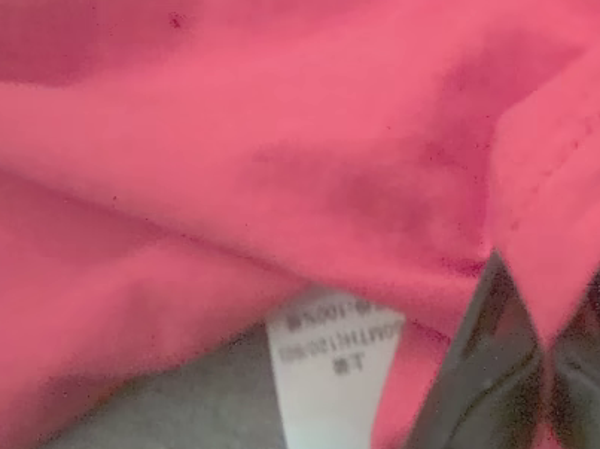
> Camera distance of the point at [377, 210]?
It's 11.1 centimetres away.
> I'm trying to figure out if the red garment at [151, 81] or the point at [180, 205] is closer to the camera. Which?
The point at [180, 205] is the nearer one.
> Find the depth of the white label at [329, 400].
11.7 centimetres or so.
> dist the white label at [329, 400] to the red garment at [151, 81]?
They're about 6.9 centimetres apart.
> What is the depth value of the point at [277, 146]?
I'd say 11.8 centimetres.
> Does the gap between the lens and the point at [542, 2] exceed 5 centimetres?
yes
